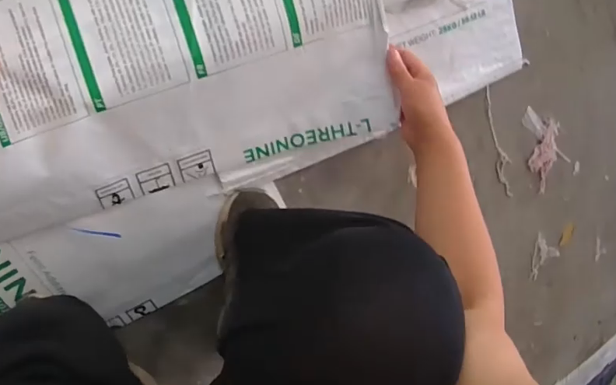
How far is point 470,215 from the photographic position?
0.49m

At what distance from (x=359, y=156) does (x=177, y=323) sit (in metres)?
0.36

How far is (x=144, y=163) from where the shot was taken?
1.855 ft

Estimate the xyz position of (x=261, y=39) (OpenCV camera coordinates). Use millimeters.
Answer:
(-49, -175, 533)

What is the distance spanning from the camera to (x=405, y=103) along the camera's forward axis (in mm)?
572

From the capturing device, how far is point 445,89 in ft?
2.33

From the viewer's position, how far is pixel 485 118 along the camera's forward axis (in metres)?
0.76

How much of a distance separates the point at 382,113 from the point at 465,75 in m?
0.20

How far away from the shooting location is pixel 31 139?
18.80 inches

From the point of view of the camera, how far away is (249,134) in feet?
1.97

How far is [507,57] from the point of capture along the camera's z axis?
0.72 metres

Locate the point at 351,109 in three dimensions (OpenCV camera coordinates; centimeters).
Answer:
(5.7, -10.3, 61.0)

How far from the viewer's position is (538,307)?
109.5 cm

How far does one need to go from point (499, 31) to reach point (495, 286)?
0.43 m

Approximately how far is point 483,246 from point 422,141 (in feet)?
0.47

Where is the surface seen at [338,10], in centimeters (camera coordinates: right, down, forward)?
(4.6, -21.6, 55.6)
